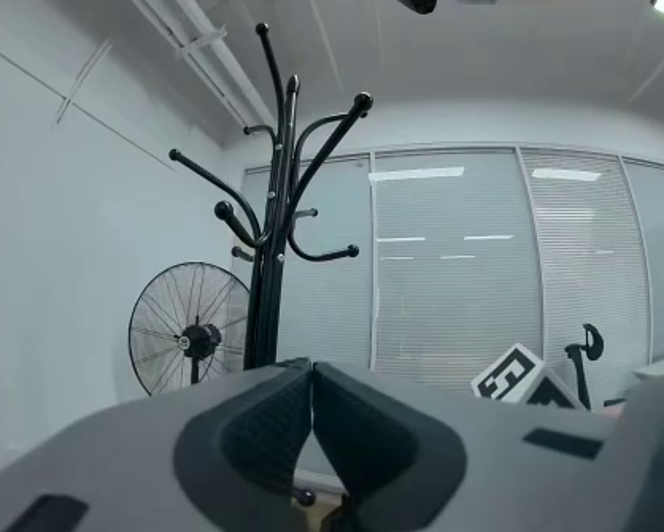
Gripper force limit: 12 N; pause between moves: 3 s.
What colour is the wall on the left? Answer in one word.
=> White
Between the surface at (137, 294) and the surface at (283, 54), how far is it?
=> Approx. 2.40 metres.
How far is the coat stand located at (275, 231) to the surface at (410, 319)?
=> Approx. 1.28 metres.
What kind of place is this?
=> It looks like an office room with pale walls.
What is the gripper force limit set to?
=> 12 N
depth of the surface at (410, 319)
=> Approx. 1.43 metres.
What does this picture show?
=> A gripper's dark fingertips are in the foreground, with a coat rack, a round fan and a row of glass panels with blinds behind them.
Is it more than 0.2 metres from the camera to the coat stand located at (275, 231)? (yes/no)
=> Yes.
